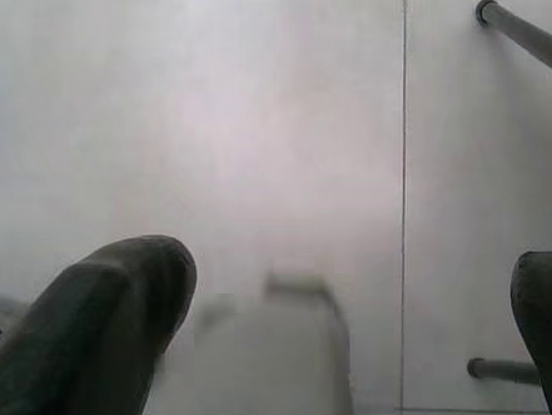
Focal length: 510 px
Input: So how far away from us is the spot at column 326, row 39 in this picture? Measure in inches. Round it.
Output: Close to 25 inches.
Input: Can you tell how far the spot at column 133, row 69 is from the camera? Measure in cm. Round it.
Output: Estimated at 67 centimeters.
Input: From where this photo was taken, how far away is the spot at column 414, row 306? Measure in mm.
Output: 626 millimeters or so.
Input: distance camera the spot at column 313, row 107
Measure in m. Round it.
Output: Its depth is about 0.64 meters.
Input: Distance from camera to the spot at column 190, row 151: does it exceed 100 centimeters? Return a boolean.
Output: False
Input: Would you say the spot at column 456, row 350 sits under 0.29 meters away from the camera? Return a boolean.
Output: False
